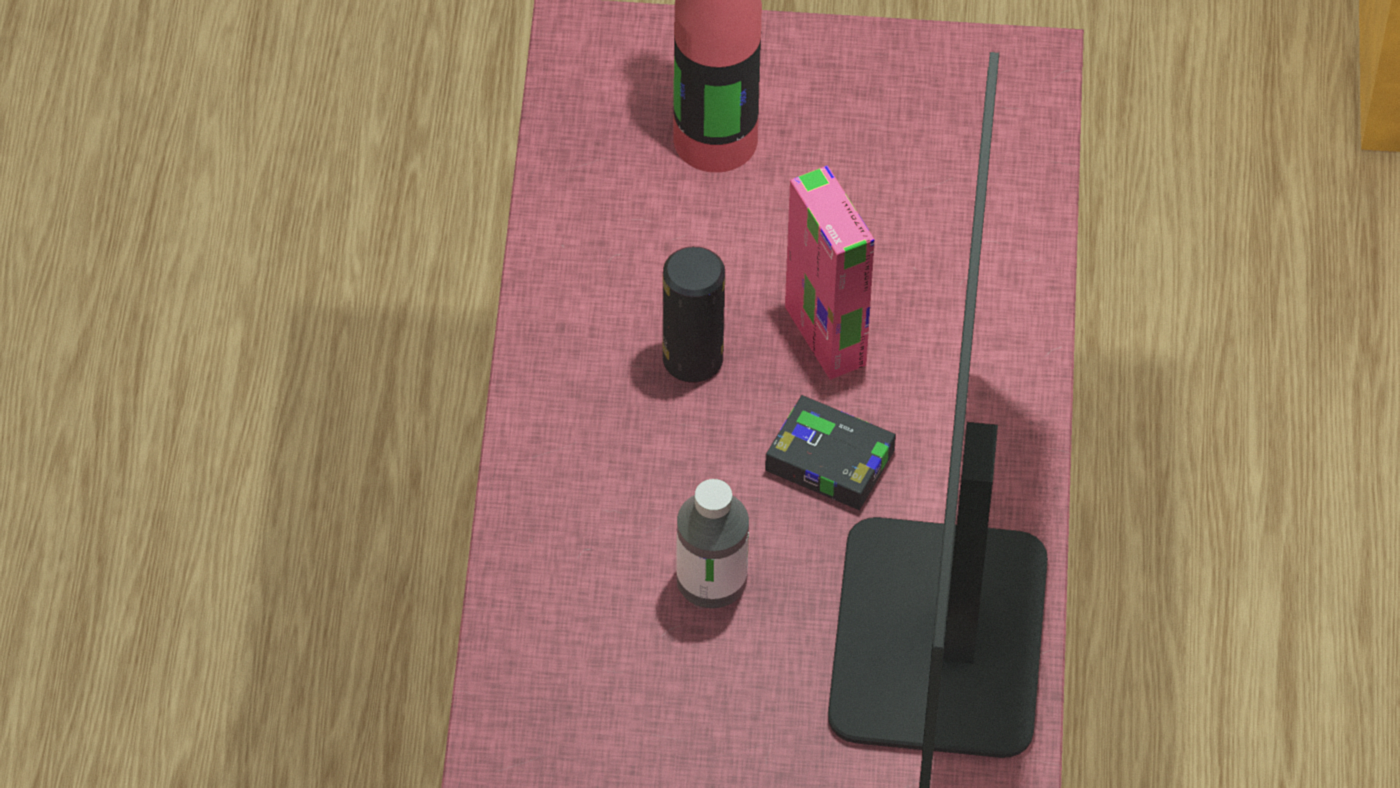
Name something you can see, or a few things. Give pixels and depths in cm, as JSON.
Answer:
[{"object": "can", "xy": [693, 314], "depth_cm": 392.8}]

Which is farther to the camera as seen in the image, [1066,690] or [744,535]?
[1066,690]

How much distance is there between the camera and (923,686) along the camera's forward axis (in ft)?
12.566

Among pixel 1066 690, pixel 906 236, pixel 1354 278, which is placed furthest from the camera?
pixel 1354 278

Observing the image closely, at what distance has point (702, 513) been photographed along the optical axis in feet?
12.461

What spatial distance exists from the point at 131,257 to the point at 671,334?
4.702ft

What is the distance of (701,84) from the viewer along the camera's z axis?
4.048m

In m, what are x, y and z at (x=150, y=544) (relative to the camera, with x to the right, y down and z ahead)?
(-0.596, 0.163, 5.033)

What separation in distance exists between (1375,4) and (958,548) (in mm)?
1782

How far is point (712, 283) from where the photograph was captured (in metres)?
3.911

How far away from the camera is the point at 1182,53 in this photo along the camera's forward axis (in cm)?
543.8

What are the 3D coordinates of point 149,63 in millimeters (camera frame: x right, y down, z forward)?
(-642, -386, 5416)

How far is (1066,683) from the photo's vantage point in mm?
4942

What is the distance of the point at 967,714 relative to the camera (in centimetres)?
381.5

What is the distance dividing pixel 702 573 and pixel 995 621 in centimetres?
24.9

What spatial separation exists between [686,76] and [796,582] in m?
0.471

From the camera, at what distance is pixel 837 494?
155.01 inches

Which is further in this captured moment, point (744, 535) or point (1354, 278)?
point (1354, 278)
